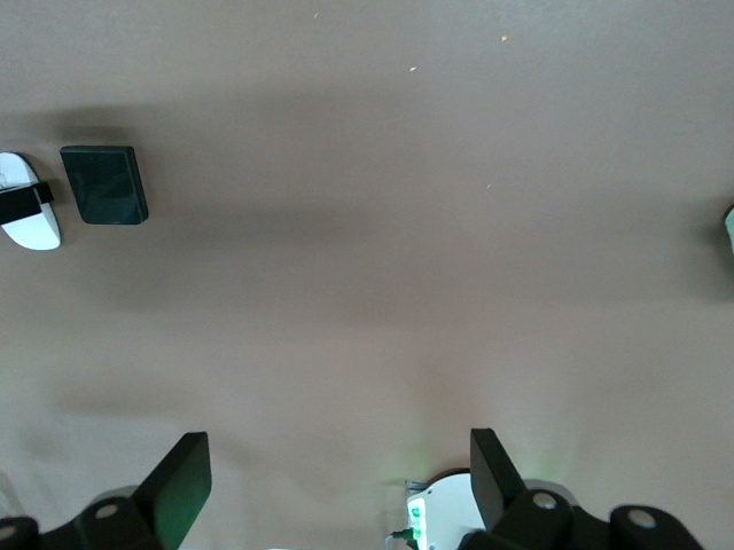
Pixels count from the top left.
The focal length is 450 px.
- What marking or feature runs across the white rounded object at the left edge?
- a black band
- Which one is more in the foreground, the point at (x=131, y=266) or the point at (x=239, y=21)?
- the point at (x=239, y=21)
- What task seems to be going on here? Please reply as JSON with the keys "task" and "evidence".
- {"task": "unclear", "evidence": "black gripper parts at the bottom, with a few objects spread out, but no obvious action"}
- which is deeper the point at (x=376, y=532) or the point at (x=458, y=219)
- the point at (x=376, y=532)
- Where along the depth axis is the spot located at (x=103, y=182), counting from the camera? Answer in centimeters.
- about 46.7 cm
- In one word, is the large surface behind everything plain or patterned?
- Plain
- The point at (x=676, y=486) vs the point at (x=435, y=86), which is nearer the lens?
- the point at (x=435, y=86)
